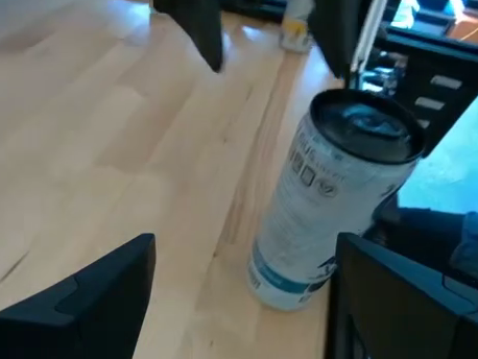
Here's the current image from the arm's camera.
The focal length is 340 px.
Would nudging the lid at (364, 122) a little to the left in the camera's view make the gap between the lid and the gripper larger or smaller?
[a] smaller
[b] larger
a
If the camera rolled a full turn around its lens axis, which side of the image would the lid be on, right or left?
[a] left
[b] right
b
